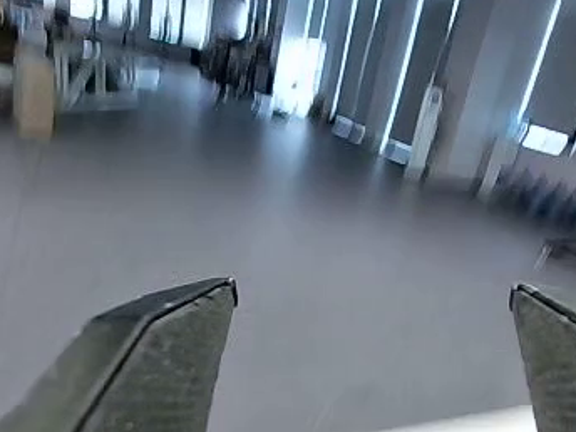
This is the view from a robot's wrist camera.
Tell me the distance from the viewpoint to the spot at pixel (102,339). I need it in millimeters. 72 millimeters
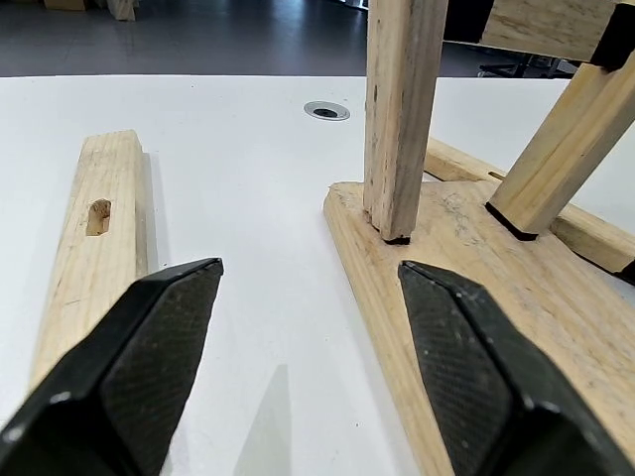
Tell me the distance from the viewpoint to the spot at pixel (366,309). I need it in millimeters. 157 millimeters
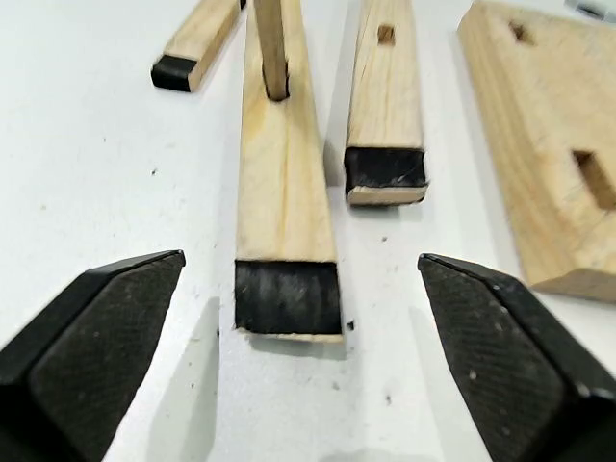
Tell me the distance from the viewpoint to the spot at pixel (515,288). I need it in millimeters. 65 millimeters
